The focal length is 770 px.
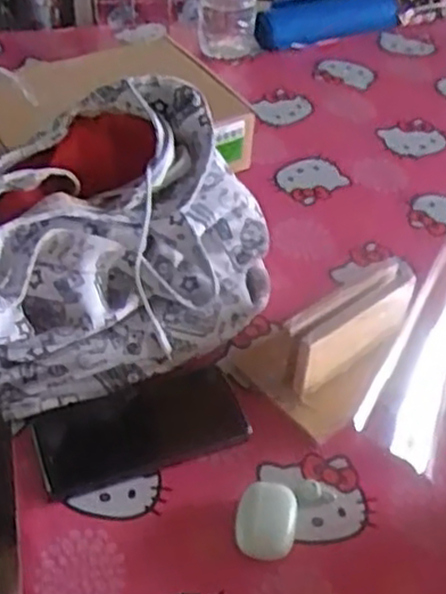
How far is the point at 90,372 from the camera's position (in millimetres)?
624

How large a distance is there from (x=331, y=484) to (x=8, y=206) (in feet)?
1.104

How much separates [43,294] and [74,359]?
2.29 inches

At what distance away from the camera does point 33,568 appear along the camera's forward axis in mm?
533

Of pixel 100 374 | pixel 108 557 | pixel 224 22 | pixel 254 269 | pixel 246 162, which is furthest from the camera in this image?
pixel 224 22

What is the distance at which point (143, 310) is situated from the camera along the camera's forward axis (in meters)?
0.636

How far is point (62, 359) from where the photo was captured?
61.3 centimetres

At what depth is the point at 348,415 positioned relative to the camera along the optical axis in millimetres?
615

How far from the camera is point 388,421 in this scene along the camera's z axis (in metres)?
0.614

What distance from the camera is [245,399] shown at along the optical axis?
648 mm

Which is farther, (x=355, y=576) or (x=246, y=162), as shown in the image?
(x=246, y=162)

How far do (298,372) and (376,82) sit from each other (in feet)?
1.879

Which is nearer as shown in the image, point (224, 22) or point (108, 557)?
point (108, 557)

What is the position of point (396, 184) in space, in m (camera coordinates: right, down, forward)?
(0.192, -0.124, 0.868)

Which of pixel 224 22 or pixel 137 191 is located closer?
pixel 137 191

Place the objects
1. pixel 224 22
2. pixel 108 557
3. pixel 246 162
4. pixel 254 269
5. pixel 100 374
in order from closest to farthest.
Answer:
pixel 108 557, pixel 100 374, pixel 254 269, pixel 246 162, pixel 224 22

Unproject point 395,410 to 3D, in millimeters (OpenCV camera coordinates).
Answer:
(137, 91, 622)

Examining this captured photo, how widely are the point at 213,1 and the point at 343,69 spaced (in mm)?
199

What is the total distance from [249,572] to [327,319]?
20.0 cm

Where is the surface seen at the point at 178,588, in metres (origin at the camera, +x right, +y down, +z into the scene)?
(-0.031, 0.199, 0.523)

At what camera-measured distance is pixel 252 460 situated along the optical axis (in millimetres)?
603

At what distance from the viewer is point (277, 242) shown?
0.787 metres

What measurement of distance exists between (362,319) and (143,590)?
27.1 centimetres
